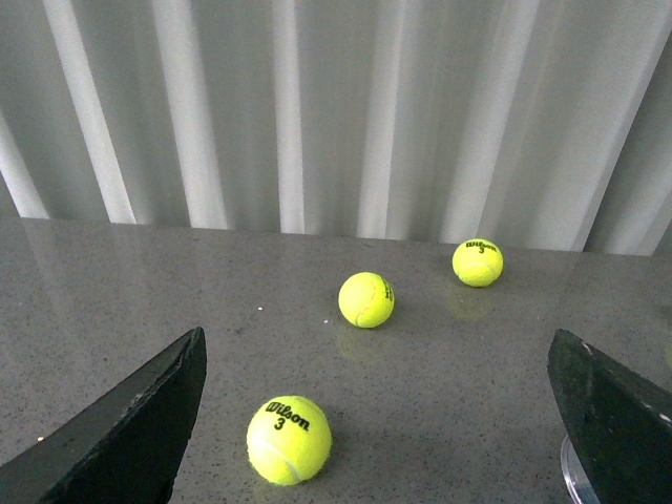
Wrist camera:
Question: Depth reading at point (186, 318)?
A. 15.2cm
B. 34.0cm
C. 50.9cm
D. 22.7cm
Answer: C

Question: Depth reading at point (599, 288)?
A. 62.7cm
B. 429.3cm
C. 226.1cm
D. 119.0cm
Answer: A

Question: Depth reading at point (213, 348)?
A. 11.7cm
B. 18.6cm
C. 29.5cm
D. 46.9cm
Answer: D

